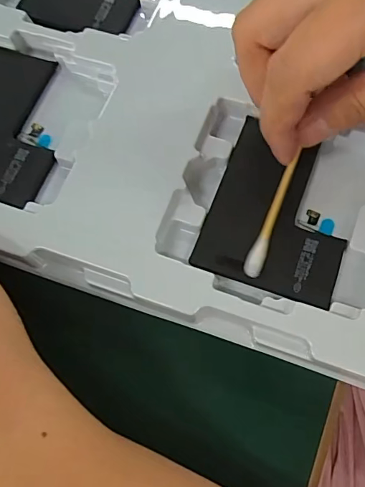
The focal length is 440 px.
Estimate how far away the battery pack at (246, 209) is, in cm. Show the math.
Edges: (318, 145), (262, 290)
Actual size ≈ 6.8 cm
Size in pixels = sqrt((318 - 262)^2 + (290 - 145)^2) = 155 px
Depth = focal length * actual size / size in pixels = 440 * 6.8 / 155 = 19.3 cm
